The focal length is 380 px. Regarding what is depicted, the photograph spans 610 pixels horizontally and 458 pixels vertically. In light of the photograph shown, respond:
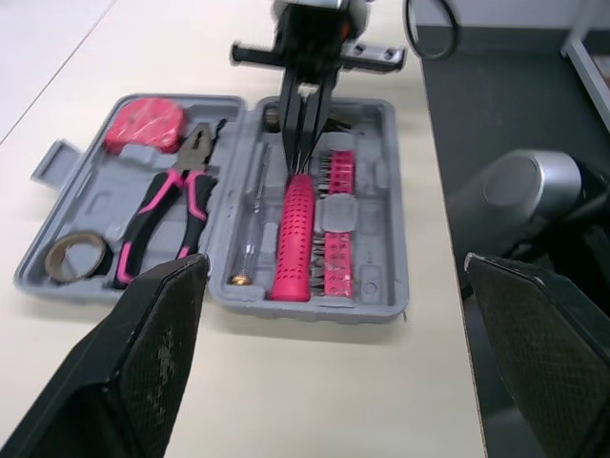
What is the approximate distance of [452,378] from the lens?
0.695 ft

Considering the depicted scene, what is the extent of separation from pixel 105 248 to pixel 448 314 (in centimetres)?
22.6

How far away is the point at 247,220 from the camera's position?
0.267 m

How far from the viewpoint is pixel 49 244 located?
25.2 cm

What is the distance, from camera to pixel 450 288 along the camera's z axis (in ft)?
0.793

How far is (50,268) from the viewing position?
0.785 ft

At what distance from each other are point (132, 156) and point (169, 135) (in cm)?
3.4

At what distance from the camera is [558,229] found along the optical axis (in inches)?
13.37

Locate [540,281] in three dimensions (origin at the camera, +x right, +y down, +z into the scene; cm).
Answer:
(4.6, 1.0, 7.4)

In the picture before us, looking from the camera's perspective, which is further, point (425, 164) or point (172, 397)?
point (425, 164)

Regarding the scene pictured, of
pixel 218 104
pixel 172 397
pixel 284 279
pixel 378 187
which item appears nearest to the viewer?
pixel 172 397

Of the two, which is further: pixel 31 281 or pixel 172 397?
pixel 31 281

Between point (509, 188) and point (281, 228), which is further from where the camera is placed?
point (509, 188)

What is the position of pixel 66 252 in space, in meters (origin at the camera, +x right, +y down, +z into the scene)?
(-0.164, 0.014, 0.253)

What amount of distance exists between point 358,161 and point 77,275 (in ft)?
0.691

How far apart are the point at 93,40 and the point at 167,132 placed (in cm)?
25.3

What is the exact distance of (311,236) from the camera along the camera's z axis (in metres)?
0.248

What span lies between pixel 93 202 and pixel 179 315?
0.249 metres

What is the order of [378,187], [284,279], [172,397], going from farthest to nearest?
[378,187]
[284,279]
[172,397]

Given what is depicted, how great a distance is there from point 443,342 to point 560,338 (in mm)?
170

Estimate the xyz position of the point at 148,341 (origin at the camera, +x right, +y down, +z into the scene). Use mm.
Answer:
(-27, 19, 63)

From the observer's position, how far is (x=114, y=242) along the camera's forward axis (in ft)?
0.830

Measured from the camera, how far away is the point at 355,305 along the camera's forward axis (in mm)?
217
